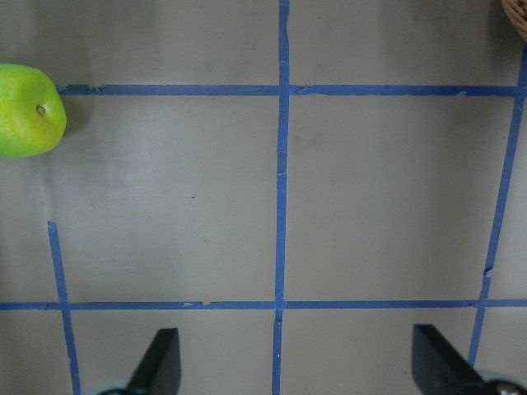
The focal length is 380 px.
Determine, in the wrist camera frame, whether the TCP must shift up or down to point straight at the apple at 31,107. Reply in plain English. Shift up, then it points at the apple at 31,107.
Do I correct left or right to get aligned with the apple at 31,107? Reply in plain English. Left!
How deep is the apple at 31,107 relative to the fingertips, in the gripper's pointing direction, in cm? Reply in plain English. Approx. 17.2 centimetres.
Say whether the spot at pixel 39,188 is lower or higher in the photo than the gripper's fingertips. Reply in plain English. In the photo, the spot at pixel 39,188 appears higher than the gripper's fingertips.
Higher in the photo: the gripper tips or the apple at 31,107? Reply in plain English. The apple at 31,107 is higher in the photo.
